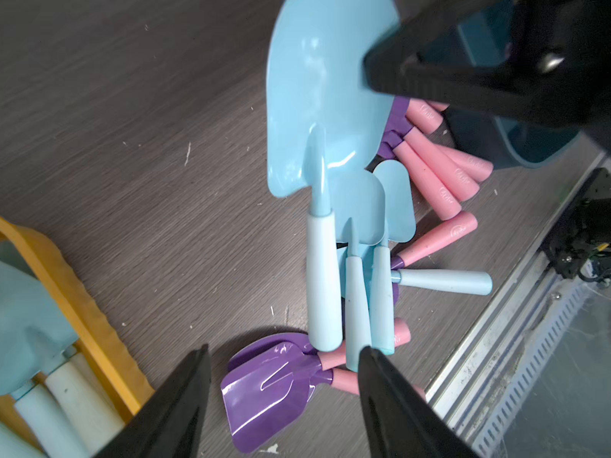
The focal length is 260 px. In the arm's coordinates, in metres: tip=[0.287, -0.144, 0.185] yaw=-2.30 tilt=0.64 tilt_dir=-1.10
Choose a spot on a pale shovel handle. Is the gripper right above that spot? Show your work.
Pale shovel handle: at (44, 417)
Where the gripper would land: (235, 295)
Gap right in the image ~ -0.142 m
Gap up in the image ~ -0.075 m
Image right, in the arm's axes = (cos(yaw), sin(yaw)) = (cos(-2.30), sin(-2.30)) = (-0.666, -0.746)
Image up, in the arm's axes = (-sin(yaw), cos(yaw)) = (0.746, -0.666)
Move = gap right * image right + gap up * image up = -0.142 * (-0.666, -0.746) + (-0.075) * (0.746, -0.666) = (0.039, 0.156) m
Target = tip + move = (0.287, -0.144) + (0.039, 0.156) = (0.326, 0.012) m
Length of the move = sqrt(0.039**2 + 0.156**2) = 0.161 m
Lined up (within 0.02 m)? 0.161 >= 0.02, so no
